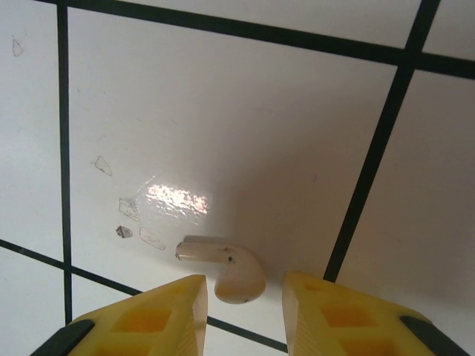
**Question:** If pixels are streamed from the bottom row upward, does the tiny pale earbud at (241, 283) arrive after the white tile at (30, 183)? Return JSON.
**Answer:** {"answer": "no"}

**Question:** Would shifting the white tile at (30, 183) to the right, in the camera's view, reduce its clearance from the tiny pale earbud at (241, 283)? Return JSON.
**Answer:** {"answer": "yes"}

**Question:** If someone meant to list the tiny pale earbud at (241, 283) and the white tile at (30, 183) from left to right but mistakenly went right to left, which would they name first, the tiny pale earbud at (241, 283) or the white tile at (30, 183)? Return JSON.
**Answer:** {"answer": "the tiny pale earbud"}

